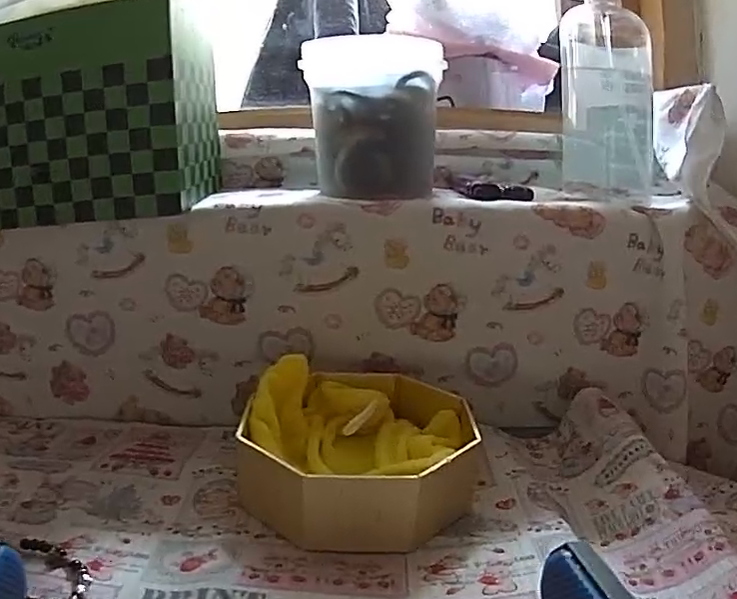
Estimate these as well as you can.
range to the spot at pixel [644, 122]: 392mm.
range to the spot at pixel [209, 476]: 312mm.
range to the spot at pixel [676, 166]: 386mm.
range to the spot at pixel [4, 91]: 302mm.
